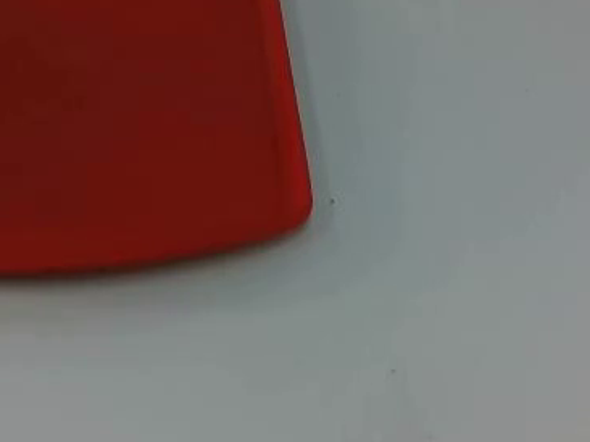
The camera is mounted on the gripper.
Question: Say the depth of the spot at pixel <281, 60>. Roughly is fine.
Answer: 24 inches.

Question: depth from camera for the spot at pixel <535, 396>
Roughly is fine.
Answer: 18 inches.

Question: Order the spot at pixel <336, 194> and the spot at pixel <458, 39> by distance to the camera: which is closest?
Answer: The spot at pixel <336, 194>.

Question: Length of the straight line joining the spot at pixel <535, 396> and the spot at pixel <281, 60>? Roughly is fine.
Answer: 10 inches.

